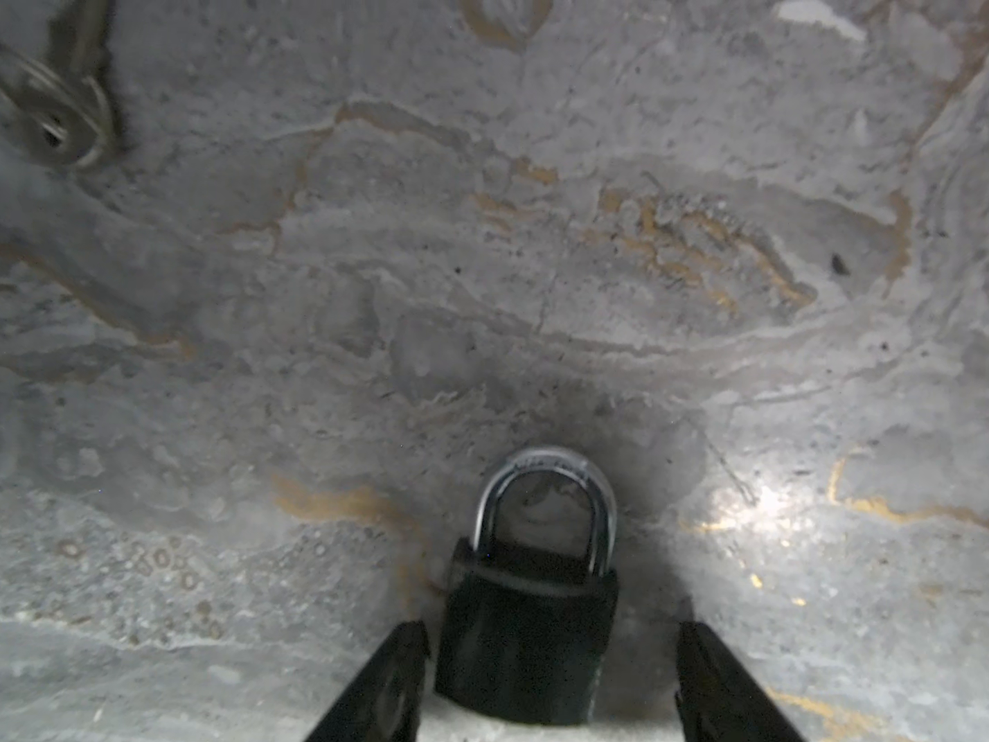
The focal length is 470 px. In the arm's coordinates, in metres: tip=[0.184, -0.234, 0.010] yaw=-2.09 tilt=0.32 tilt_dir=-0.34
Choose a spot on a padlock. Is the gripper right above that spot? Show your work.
Padlock: at (530, 613)
Spot straight below the gripper: (549, 658)
Offset right in the image ≈ -0.004 m
Offset up in the image ≈ 0.015 m
Image right, in the arm's axes = (cos(yaw), sin(yaw)) = (cos(-2.09), sin(-2.09)) = (-0.496, -0.868)
Image up, in the arm's axes = (-sin(yaw), cos(yaw)) = (0.868, -0.496)
Move = offset right · image right + offset up · image up = -0.004 · (-0.496, -0.868) + 0.015 · (0.868, -0.496) = (0.015, -0.004) m
New position = tip + move = (0.184, -0.234) + (0.015, -0.004) = (0.199, -0.238) m
Distance to move = √(0.015² + (-0.004)²) = 0.016 m
Lined up (within 0.02 m)? 0.016 < 0.02, so yes
